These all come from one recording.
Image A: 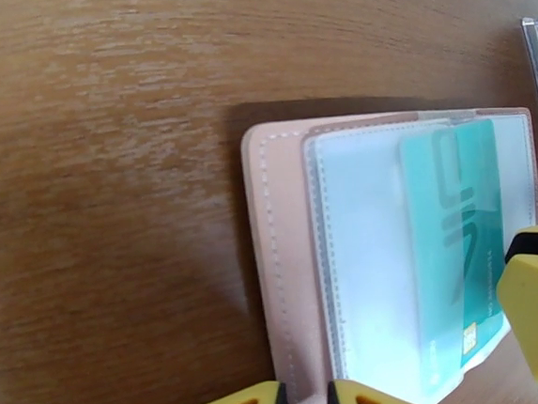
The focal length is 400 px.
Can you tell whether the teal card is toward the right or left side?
right
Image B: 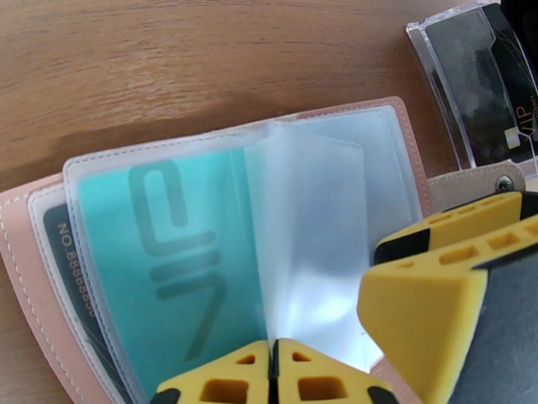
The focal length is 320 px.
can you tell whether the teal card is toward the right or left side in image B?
left
